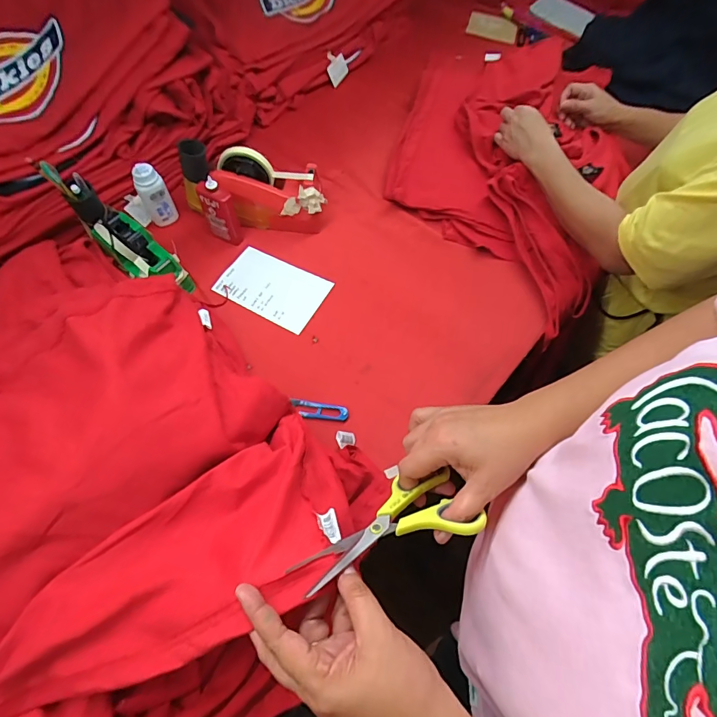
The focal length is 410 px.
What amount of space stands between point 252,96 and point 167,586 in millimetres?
812

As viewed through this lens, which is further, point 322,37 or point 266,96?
point 322,37

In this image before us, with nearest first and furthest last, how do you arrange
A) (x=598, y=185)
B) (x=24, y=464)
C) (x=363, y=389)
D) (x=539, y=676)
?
(x=539, y=676) → (x=24, y=464) → (x=363, y=389) → (x=598, y=185)

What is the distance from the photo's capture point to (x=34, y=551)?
395 mm

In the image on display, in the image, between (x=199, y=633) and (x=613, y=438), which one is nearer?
(x=613, y=438)

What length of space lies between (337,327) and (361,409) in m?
0.139

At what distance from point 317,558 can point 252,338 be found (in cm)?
36.2

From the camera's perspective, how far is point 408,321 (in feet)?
2.180

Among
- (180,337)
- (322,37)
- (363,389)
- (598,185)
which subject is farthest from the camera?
(322,37)

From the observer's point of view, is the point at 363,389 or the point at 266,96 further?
the point at 266,96

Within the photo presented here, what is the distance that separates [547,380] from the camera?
88.6 cm

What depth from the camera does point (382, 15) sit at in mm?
897

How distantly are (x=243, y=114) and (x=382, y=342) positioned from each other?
50.8cm

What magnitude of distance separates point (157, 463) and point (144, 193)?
0.446 metres

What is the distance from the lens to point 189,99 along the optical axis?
67.0 cm

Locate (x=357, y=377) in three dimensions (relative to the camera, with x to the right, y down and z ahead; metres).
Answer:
(-0.001, 0.028, 0.610)

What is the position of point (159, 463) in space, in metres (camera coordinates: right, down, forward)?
(-0.210, 0.111, 0.434)

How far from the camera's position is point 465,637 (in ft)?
1.291

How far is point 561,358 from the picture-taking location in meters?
0.869

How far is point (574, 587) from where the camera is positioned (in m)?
0.248

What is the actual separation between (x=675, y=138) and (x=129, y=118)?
860 mm

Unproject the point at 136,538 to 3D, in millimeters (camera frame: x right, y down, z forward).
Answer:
(-225, 183, 416)

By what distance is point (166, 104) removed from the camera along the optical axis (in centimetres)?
66.2
